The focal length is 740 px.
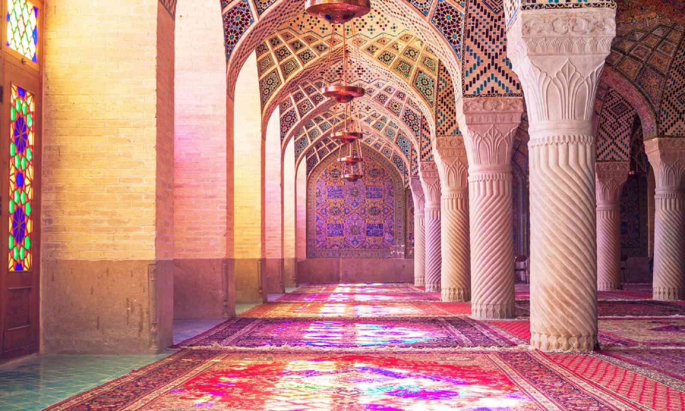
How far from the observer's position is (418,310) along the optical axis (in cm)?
1092

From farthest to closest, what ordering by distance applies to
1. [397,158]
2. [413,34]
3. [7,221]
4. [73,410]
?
[397,158] → [413,34] → [7,221] → [73,410]

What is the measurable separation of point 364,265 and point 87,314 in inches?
665

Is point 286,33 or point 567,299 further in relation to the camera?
point 286,33

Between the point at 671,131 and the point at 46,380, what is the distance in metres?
10.7

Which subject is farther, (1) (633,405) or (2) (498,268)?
(2) (498,268)

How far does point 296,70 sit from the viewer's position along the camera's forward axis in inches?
505

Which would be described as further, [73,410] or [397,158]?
[397,158]

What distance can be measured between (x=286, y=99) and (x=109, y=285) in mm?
9731

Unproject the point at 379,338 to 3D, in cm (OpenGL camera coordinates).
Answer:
(36, -129, -714)

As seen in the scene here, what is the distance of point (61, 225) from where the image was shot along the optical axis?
6.20m

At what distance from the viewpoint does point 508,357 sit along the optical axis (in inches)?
228

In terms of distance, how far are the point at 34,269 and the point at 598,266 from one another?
39.5 ft

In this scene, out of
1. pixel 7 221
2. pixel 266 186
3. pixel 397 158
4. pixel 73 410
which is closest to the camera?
pixel 73 410

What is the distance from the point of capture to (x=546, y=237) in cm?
614

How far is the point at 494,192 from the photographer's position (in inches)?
358

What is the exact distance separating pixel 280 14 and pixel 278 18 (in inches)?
2.7

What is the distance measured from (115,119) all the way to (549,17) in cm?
375

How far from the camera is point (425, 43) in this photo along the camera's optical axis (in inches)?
460

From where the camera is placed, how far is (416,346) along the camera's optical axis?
6.49 meters

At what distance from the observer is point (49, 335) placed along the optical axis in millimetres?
6113

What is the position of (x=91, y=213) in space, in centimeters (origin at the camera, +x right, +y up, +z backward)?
(-211, -7, -623)

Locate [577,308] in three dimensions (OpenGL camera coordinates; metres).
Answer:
(1.91, -0.84, -6.02)
